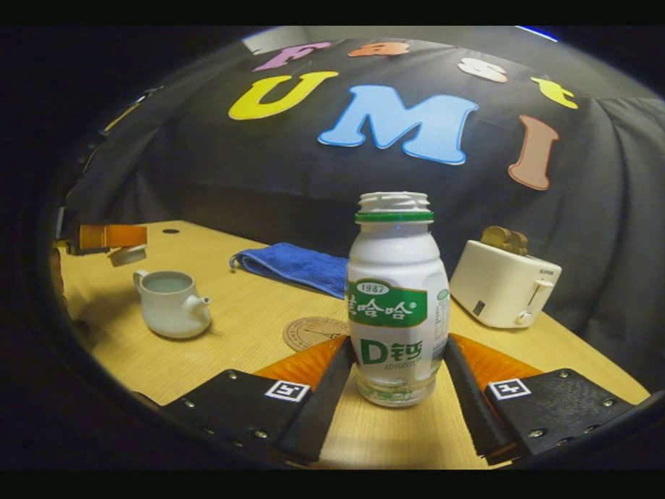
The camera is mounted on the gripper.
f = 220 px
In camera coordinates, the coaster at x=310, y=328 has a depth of 234 mm.
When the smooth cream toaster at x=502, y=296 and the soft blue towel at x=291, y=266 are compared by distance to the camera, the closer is the smooth cream toaster.
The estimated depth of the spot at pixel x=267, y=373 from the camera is 89 mm.
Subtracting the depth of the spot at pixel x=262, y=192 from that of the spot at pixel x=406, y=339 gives -491 mm.
